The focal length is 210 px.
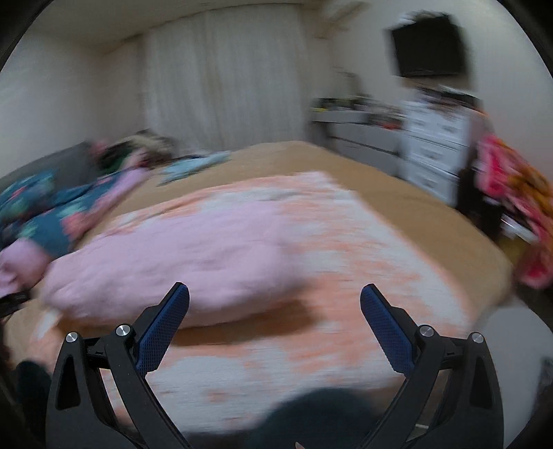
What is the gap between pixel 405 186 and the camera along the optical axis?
65.6cm

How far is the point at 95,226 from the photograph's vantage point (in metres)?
0.815

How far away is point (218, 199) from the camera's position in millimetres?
762

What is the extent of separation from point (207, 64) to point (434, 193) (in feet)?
9.763

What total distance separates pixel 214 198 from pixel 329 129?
2.695 meters

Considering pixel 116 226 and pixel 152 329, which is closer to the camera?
pixel 152 329

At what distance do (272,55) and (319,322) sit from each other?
3187mm

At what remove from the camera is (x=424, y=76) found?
1.041 metres

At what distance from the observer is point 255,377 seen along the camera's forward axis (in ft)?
0.735

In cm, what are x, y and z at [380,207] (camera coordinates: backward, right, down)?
(-54.9, 30.0, -5.6)

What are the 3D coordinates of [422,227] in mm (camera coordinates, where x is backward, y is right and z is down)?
(-435, 366, 1)

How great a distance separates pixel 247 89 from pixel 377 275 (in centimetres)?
292.3

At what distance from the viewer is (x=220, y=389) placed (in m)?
0.213

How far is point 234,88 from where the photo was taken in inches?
94.22

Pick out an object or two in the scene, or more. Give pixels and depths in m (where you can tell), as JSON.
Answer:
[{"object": "bed", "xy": [432, 207], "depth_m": 0.508}, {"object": "wall TV", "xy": [429, 44]}, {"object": "low cabinet", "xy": [360, 131], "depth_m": 1.753}]

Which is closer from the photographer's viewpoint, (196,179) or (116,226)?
(116,226)

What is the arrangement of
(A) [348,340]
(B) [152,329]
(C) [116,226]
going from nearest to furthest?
(B) [152,329]
(A) [348,340]
(C) [116,226]

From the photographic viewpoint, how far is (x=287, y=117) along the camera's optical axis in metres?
2.730
